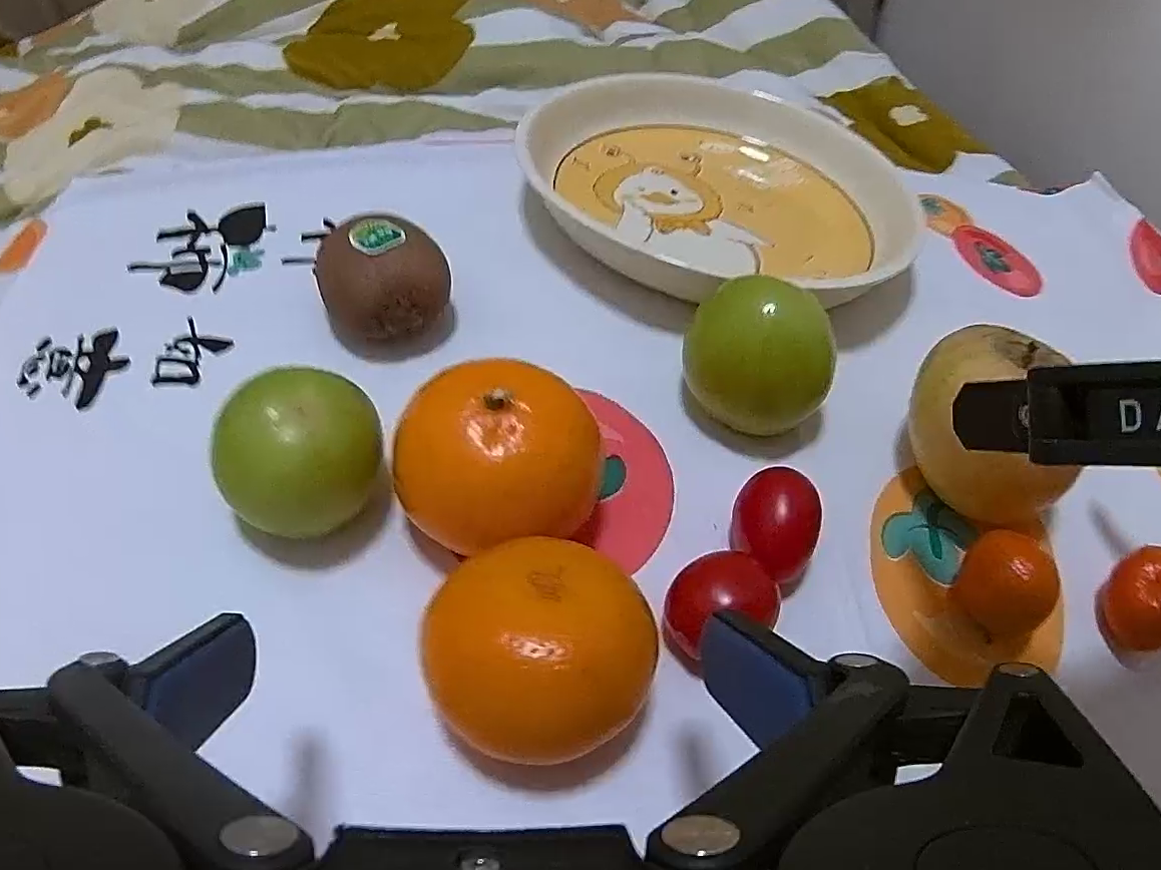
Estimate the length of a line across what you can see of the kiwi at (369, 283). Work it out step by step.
Physical span ≈ 4.9 cm
Edge pixels: (323, 301), (445, 254)
Apparent span = √((445 − 323)² + (301 − 254)²) = 131 px
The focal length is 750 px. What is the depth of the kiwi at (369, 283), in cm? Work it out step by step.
Depth = focal length × physical span / apparent span = 750 × 4.9 / 131 = 28.1 cm
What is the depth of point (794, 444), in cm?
25.6
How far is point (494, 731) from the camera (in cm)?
16.3
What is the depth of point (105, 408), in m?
0.268
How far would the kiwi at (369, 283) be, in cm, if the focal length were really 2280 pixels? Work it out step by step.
Depth = focal length × physical span / apparent span = 2280 × 4.9 / 131 = 85.3 cm
